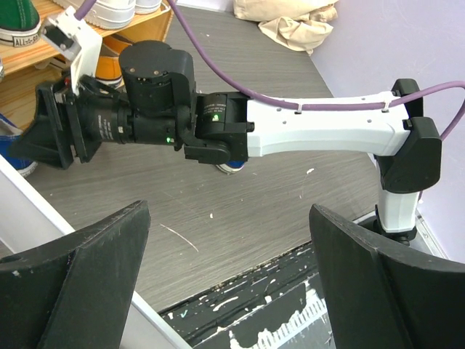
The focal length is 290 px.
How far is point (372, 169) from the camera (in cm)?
85.4
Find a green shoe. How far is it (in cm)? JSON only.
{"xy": [19, 19], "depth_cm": 32.5}
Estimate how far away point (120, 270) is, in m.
0.11
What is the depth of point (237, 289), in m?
0.49
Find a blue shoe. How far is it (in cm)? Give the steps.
Position in the image: (235, 166)
Edge pixels: (217, 167), (243, 167)
Span in the image = 243 - 217 = 26 px
Actual span ≈ 5.3 cm
Depth = focal length * actual span / span in the image = 290 * 5.3 / 26 = 59.1 cm
